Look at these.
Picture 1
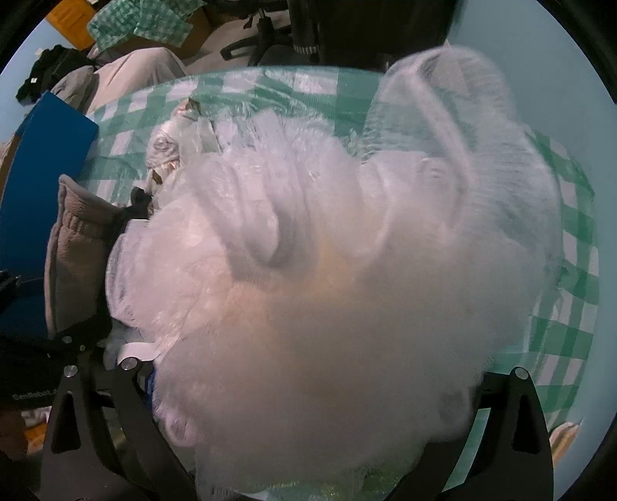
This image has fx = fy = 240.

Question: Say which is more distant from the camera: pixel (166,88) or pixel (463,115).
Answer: Pixel (166,88), I'd say.

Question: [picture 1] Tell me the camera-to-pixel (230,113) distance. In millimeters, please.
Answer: About 176 millimeters from the camera.

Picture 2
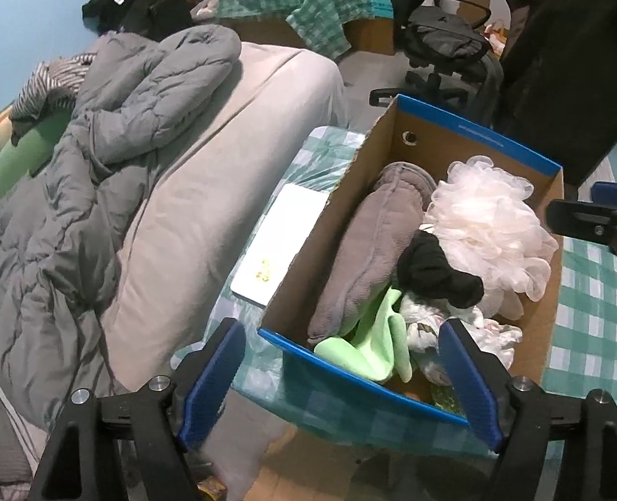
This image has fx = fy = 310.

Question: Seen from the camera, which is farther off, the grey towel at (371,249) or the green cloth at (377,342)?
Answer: the grey towel

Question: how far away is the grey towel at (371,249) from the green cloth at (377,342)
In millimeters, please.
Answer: It's about 83 millimeters.

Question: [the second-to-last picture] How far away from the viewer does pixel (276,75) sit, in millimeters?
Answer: Maybe 171 millimeters.

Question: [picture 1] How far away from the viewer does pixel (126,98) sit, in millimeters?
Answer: 201 millimeters, roughly.

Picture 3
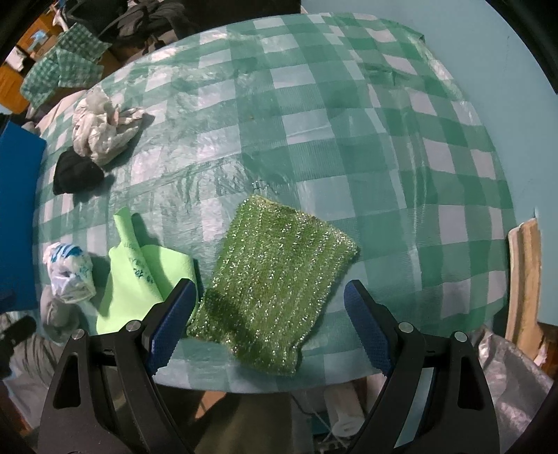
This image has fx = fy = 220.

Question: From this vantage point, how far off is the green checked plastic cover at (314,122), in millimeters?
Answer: Looks like 150 millimeters.

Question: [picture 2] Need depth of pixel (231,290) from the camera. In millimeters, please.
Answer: Depth: 343 millimeters.

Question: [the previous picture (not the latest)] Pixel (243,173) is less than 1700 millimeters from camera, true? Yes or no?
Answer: Yes.

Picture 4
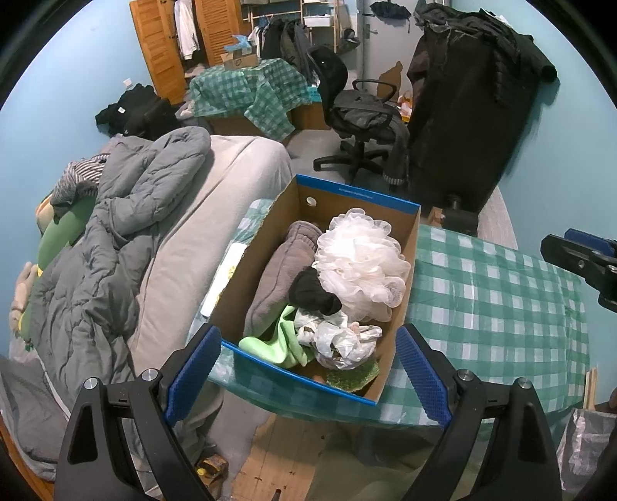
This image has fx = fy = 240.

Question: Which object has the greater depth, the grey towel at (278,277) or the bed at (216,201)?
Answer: It would be the bed.

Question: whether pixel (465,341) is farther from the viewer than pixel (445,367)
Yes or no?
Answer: Yes.

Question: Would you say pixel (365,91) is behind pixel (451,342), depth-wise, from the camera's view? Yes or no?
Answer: Yes.

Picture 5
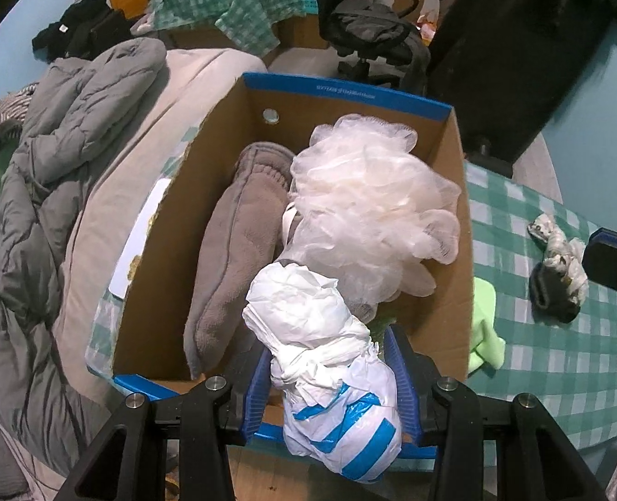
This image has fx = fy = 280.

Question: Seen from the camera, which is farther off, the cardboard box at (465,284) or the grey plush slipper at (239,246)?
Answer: The grey plush slipper, it's more distant.

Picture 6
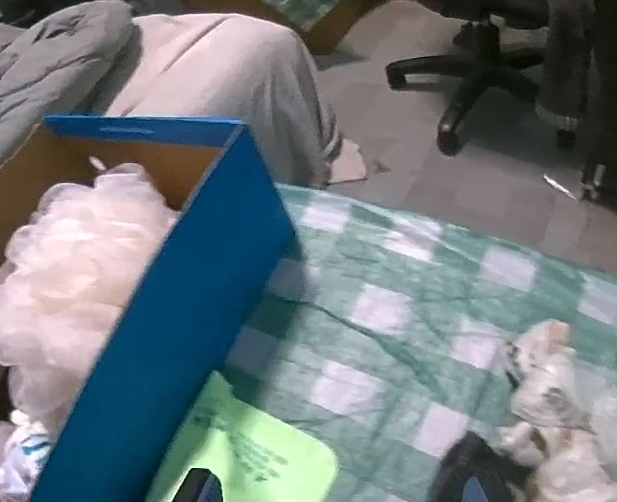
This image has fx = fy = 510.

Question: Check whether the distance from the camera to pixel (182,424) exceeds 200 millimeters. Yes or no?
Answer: Yes.

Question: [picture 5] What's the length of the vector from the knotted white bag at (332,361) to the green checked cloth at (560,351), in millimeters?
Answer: It's about 364 millimeters.

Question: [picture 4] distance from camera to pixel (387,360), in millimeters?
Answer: The depth is 255 millimeters.

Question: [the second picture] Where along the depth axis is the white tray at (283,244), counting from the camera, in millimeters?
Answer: That's 360 millimeters.

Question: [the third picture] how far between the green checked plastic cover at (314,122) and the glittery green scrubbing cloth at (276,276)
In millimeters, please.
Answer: Looks like 116 millimeters.

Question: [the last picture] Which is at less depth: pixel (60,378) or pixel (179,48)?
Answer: Pixel (60,378) is nearer the lens.

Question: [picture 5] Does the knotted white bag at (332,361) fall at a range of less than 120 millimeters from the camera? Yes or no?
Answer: Yes.

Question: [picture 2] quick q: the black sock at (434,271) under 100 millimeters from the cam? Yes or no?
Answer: No.

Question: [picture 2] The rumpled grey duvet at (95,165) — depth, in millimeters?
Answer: About 641 millimeters.

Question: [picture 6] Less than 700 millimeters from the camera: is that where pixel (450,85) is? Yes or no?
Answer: No.

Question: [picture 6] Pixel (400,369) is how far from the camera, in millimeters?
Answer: Pixel (400,369) sits about 302 millimeters away.

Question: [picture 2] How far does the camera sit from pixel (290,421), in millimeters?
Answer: That's 292 millimeters.

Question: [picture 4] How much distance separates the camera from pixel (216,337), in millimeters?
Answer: Looks like 107 millimeters.

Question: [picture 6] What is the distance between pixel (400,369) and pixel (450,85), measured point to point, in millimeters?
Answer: My estimate is 1415 millimeters.

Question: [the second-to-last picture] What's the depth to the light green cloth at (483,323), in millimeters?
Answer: Depth: 224 millimeters.

